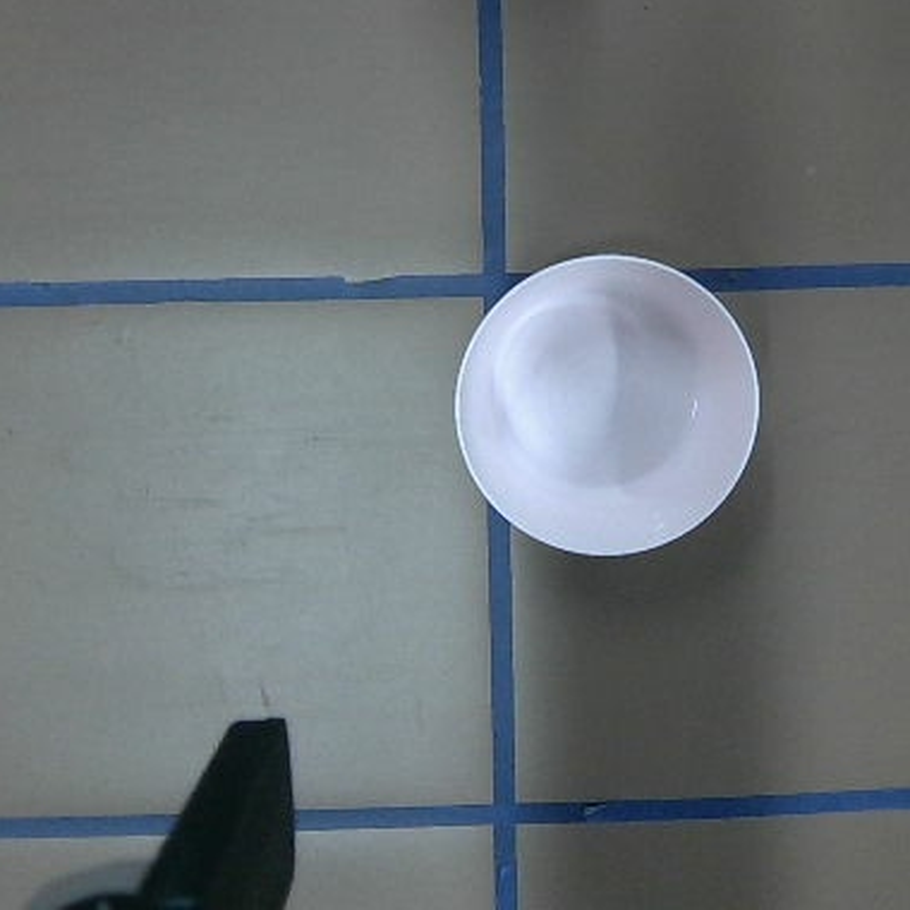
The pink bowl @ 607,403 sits 32 centimetres from the gripper's fingertips.
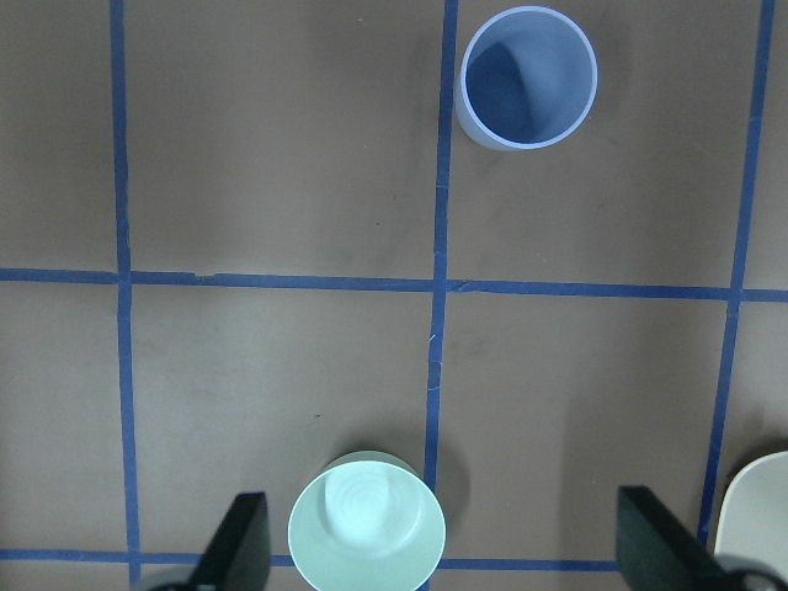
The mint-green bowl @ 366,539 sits 36 centimetres from the gripper's fingertips.
